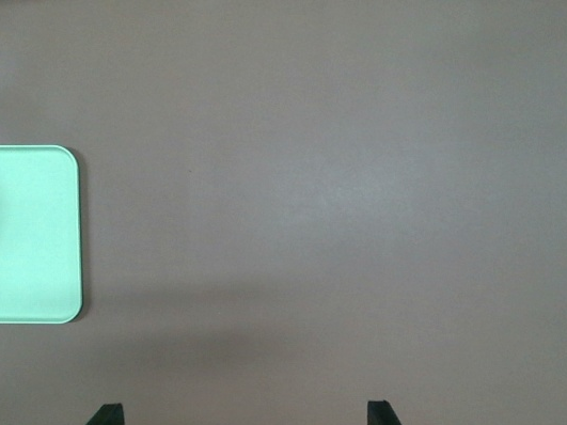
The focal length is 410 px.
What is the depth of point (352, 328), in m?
0.618
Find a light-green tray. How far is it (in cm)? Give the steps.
Location: (4, 202)
Endpoints: (5, 146), (5, 321)
Apparent span = 321 - 146 = 175 px
Real span ~ 26.4 cm
Distance from the camera = focal length * real span / apparent span = 410 * 26.4 / 175 = 61.9 cm
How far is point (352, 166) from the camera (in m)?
0.604
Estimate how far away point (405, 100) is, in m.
0.597
